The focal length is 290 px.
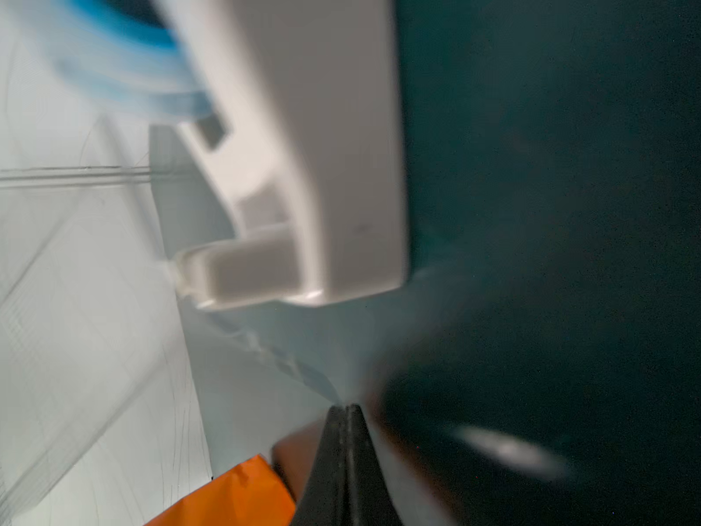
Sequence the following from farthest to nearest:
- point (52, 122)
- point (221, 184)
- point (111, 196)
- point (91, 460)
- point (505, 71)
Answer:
point (111, 196)
point (91, 460)
point (52, 122)
point (221, 184)
point (505, 71)

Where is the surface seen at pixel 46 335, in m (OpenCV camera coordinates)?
(-0.628, 0.139, 0.576)

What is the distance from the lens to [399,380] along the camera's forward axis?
94 millimetres

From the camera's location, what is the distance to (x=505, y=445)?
70mm

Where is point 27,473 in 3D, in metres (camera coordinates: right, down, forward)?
(-0.608, 0.368, 0.528)

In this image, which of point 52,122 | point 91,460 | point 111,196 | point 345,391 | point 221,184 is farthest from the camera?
point 111,196

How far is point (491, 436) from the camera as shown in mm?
72

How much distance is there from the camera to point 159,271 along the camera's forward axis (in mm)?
707

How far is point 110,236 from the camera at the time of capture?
2.174 ft

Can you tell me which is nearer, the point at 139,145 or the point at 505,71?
the point at 505,71

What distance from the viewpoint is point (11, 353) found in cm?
54.5

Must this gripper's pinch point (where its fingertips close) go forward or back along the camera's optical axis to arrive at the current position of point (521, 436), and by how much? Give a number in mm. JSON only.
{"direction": "back", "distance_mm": 30}

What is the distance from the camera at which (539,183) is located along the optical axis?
0.172 ft

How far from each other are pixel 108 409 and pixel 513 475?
811mm

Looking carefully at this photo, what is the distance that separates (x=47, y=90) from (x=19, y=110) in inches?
2.64

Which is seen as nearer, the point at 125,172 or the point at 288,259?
the point at 288,259

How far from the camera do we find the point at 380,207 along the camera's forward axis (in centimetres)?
6.2

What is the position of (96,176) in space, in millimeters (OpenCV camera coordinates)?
(-594, -188, 650)

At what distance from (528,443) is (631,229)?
45 millimetres

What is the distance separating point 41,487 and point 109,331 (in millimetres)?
276

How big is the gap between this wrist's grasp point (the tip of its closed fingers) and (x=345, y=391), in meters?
0.02

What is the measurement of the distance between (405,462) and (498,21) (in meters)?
0.11

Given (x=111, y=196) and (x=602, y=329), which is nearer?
(x=602, y=329)

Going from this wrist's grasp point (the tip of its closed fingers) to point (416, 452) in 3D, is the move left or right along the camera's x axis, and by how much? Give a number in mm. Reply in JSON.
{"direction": "right", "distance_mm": 25}

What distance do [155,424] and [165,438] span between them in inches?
1.44

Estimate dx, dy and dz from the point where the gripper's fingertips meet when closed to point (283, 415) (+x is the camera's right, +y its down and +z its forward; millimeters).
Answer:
(-38, 40, 87)

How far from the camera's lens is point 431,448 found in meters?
0.09
